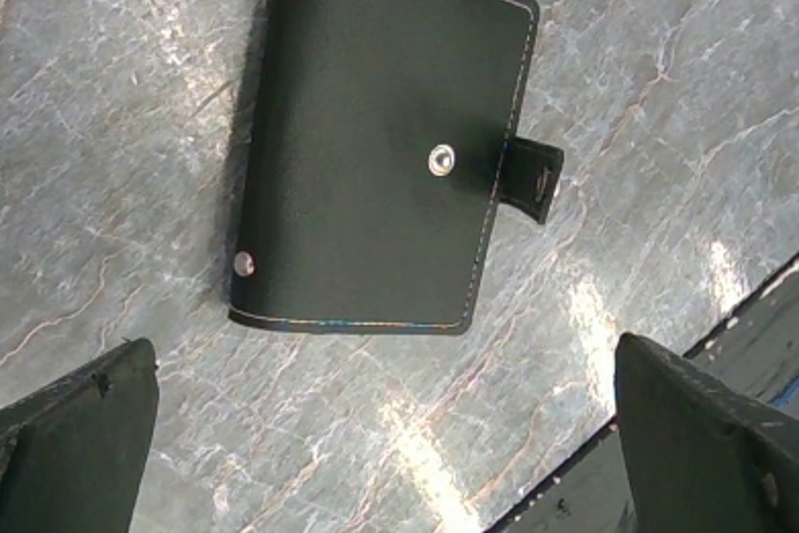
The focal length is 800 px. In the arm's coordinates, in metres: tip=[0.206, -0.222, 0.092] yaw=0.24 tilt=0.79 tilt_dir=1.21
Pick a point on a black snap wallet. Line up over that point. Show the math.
Black snap wallet: at (389, 152)
Going straight down, the gripper lands at: (250, 274)
Error right in the picture ~ 0.040 m
Error up in the picture ~ 0.029 m
Picture right, in the arm's axes = (cos(yaw), sin(yaw)) = (cos(0.24), sin(0.24)) = (0.971, 0.238)
Picture up, in the arm's axes = (-sin(yaw), cos(yaw)) = (-0.238, 0.971)
Move = error right * picture right + error up * picture up = 0.040 * (0.971, 0.238) + 0.029 * (-0.238, 0.971) = (0.032, 0.038) m
Goal = tip + move = (0.206, -0.222) + (0.032, 0.038) = (0.238, -0.184) m
Length of the move = sqrt(0.032**2 + 0.038**2) = 0.050 m
Already lined up (within 0.02 m)? 0.050 >= 0.02, so no
